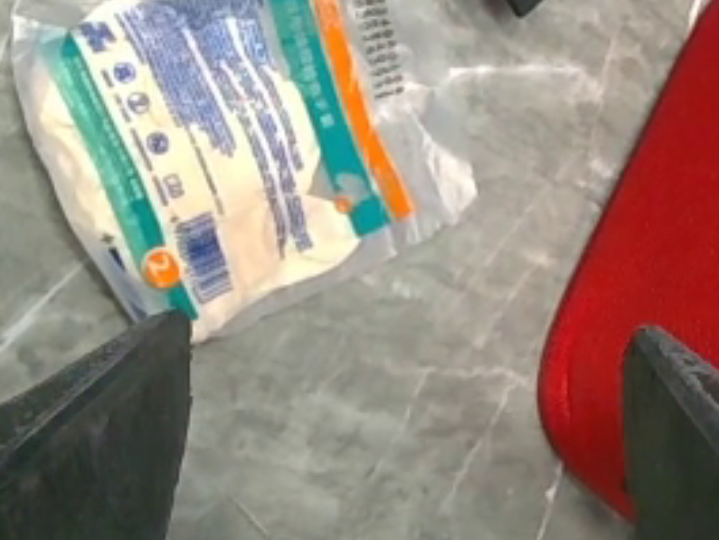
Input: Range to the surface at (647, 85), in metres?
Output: 0.391m or so.
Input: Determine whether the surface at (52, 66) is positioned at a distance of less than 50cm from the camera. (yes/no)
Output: yes
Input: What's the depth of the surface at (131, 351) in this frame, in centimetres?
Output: Depth: 12.9cm.
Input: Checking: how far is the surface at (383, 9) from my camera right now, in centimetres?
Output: It's roughly 31.1cm from the lens.
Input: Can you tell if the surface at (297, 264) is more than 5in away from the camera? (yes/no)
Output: yes
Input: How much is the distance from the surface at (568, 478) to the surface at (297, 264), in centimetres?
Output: Straight line: 13.0cm.
